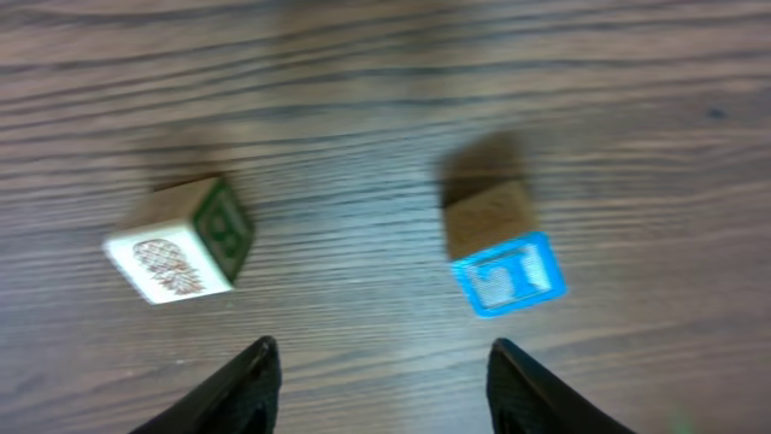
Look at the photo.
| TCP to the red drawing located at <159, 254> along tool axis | 3.2 centimetres. |
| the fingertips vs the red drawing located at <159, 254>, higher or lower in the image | Lower. |
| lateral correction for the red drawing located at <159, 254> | Left 6.9 centimetres. |
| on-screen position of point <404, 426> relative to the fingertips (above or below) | Below. |
